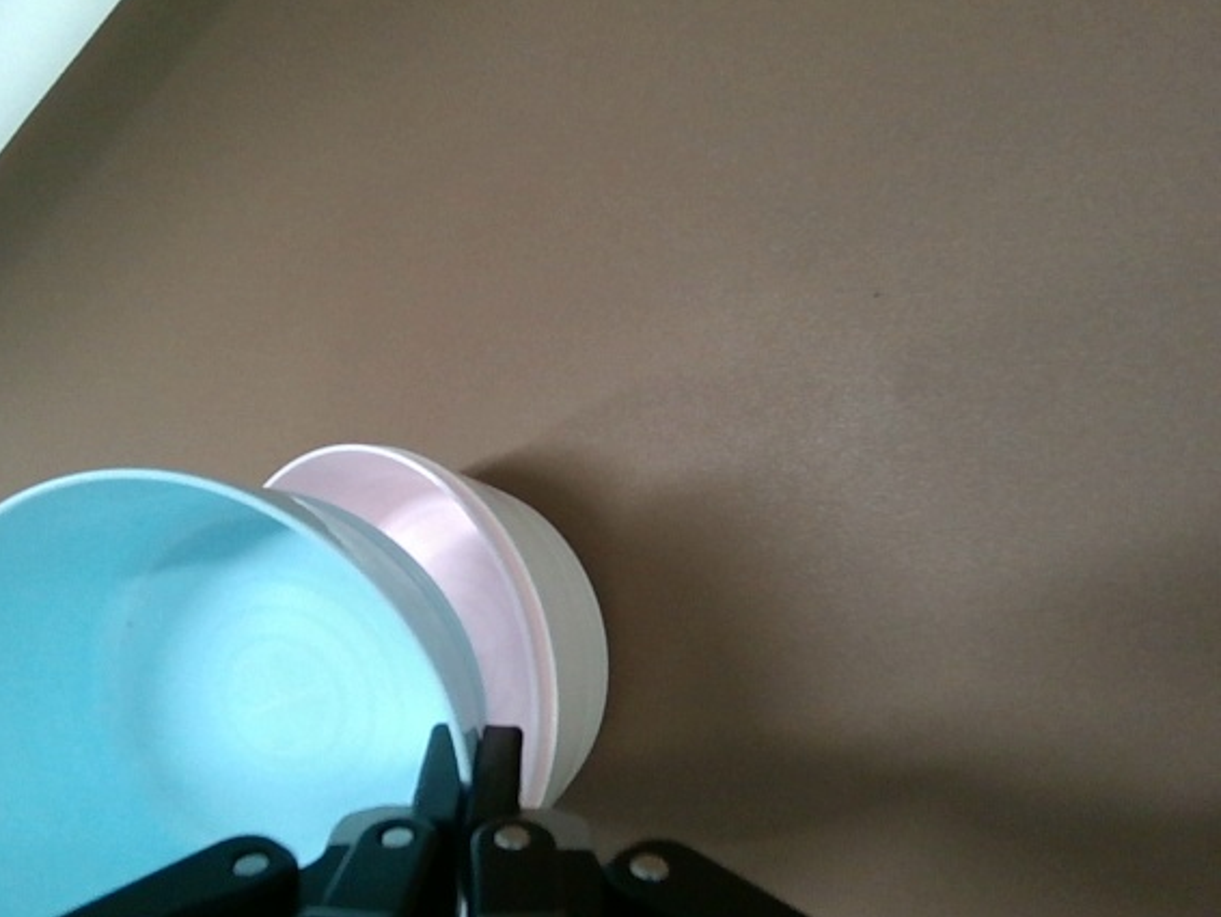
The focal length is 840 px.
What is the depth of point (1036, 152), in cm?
17.9
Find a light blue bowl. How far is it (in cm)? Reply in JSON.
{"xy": [149, 665], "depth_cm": 19.3}
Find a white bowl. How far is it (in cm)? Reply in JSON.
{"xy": [518, 590], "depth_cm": 20.4}
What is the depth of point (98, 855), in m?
0.181
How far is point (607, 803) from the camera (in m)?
0.233
